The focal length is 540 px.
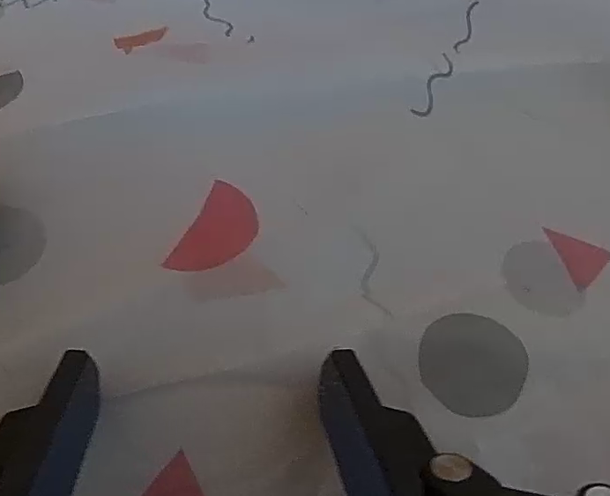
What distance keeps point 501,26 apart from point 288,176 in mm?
137

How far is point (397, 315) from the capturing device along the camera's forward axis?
139 millimetres

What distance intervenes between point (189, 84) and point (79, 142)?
48mm

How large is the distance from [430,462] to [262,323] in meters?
0.064

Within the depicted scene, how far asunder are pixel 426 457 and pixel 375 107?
13.8 centimetres

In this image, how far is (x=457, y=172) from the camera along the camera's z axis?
0.176 metres

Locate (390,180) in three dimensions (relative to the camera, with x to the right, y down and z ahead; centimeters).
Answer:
(2.7, -2.1, 17.0)

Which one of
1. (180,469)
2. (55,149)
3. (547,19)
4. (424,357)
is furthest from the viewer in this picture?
(547,19)

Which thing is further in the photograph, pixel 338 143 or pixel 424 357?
pixel 338 143

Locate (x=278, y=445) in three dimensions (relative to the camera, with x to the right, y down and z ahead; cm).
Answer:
(-0.5, 4.3, 11.3)

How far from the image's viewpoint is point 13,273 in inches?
5.24

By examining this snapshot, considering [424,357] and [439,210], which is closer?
[424,357]

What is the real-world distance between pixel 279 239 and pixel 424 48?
12.2 centimetres

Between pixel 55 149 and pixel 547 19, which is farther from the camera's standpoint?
pixel 547 19

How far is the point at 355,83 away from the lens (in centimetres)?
19.9

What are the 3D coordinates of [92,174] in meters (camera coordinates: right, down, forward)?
(-0.066, -0.023, 0.159)

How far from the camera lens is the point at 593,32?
0.716ft

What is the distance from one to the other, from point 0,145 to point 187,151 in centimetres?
6.6

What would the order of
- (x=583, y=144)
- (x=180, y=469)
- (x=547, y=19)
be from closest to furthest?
(x=180, y=469)
(x=583, y=144)
(x=547, y=19)

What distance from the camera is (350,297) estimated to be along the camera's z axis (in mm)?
141

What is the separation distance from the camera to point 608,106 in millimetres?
214

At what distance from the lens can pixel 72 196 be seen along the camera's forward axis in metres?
0.152

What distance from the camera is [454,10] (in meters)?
0.224
